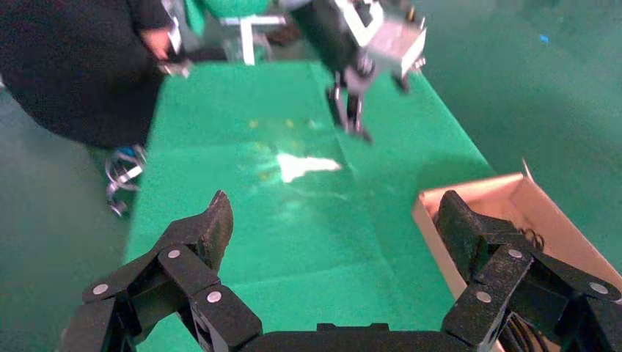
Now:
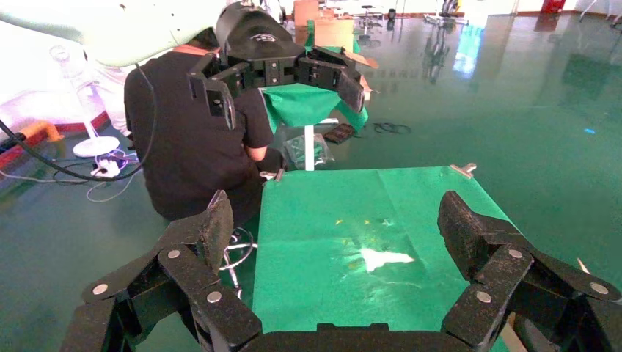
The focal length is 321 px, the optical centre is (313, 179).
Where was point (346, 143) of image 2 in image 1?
[293, 46]
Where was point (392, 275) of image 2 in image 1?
[313, 185]
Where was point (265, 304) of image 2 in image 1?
[147, 226]
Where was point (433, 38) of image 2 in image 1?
out of view
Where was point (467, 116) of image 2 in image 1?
[425, 18]
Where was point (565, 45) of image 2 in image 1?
out of view
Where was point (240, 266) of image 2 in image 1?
hidden
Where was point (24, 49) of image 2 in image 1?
out of view
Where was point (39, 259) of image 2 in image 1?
out of view
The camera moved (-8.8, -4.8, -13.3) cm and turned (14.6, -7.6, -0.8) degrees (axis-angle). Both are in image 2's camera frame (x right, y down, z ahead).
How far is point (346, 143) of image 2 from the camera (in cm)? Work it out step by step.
Match in image 1: (293, 46)
Lens distortion: small
Corrected for the turn = (293, 46) rotated by (-14.6, 7.6, 0.8) degrees = (337, 134)
Shift in x = 337 - 346 = -9 px, too small to triangulate
Depth: about 215.0 cm
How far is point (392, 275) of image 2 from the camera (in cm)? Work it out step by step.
Match in image 1: (313, 185)
Lens distortion: small
Corrected for the turn = (313, 185) rotated by (-14.6, 7.6, 0.8) degrees = (356, 270)
Shift in x = 356 - 392 = -36 px
Pixels from centre = 356 - 313 = 43 px
Depth = (focal length * move right - pixels from centre * move ahead) / shift = (321 * (-8.8) - 43 * (-13.3)) / (-36) = (-2824.8 - (-571.9)) / (-36) = -2252.9 / (-36) = 62.6 cm
